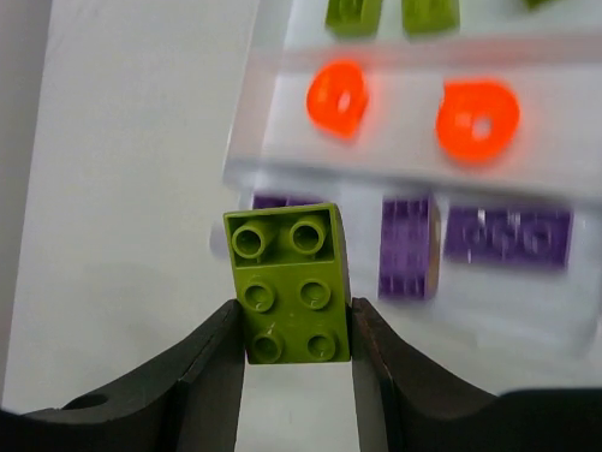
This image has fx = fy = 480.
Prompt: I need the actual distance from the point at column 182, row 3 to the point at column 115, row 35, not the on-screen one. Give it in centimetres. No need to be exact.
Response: 11

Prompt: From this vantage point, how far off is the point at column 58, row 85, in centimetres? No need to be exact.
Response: 62

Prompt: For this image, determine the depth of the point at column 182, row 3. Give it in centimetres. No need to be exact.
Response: 48

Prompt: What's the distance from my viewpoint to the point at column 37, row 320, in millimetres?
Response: 577

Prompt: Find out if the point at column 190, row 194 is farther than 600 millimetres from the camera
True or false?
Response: false

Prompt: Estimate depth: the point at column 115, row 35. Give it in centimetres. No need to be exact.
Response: 55

